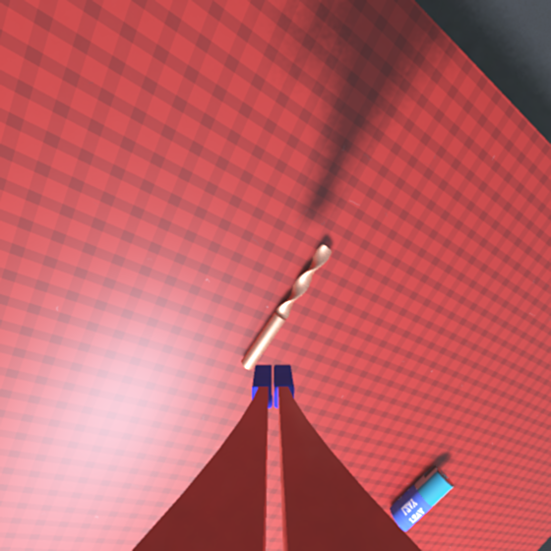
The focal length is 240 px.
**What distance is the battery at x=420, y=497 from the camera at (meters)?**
0.252 m

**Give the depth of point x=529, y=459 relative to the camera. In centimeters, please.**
30.2 cm

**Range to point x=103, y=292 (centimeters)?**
14.8 cm

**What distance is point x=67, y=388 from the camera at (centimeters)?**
16.0 cm

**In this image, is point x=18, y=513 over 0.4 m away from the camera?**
no

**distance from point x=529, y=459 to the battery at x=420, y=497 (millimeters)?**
173 mm

